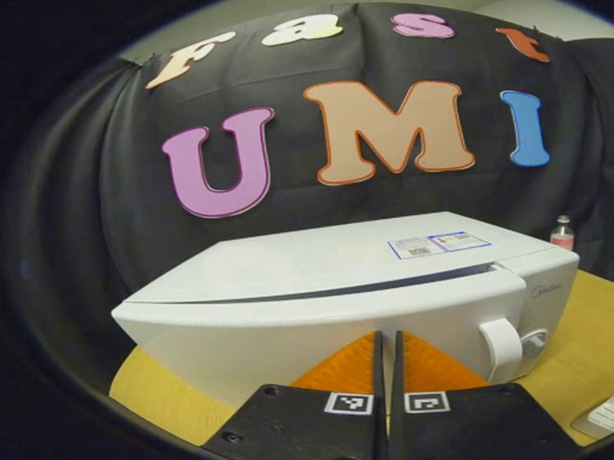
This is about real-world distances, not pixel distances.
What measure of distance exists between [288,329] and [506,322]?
0.142m

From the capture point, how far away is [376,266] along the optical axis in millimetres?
192

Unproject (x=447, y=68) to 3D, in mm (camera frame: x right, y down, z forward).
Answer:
(306, -482, 463)

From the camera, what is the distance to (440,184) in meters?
0.535

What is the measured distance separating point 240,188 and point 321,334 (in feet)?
1.692

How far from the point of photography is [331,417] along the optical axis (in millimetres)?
60

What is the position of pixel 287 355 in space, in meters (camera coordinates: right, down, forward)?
(-0.018, 0.090, 0.150)

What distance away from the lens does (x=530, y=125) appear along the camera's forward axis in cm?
44.5

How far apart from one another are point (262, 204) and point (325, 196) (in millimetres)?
149

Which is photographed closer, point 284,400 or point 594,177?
point 284,400

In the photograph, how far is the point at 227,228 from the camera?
623 millimetres

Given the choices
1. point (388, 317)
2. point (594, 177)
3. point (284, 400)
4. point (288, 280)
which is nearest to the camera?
point (284, 400)

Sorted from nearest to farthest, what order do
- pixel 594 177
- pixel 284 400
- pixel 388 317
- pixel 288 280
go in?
pixel 284 400 → pixel 388 317 → pixel 288 280 → pixel 594 177

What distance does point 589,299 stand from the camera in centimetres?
27.1

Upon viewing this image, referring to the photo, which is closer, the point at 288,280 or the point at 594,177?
the point at 288,280

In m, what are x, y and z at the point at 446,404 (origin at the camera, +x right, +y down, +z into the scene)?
(0.039, 0.064, 0.055)

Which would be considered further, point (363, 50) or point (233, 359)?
point (363, 50)

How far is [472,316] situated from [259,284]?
0.158 meters

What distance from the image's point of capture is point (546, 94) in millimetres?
402

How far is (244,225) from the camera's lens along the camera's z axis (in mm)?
617

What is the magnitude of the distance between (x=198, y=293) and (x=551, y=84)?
3.190 ft

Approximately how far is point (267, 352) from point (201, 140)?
594 mm

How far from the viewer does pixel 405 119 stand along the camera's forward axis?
512 millimetres
